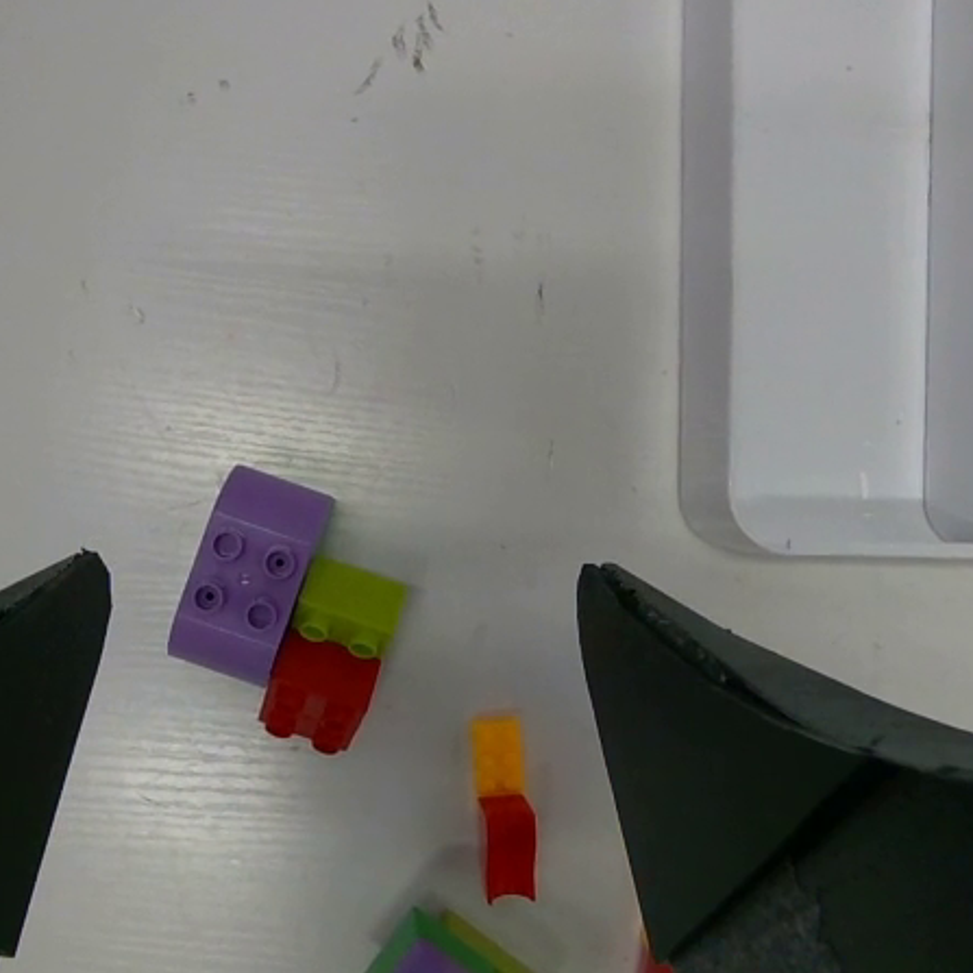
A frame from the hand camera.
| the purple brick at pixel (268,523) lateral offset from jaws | Left: 2.6 cm. |
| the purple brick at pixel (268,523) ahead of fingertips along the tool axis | 6.6 cm. |
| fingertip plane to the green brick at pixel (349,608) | 5.4 cm. |
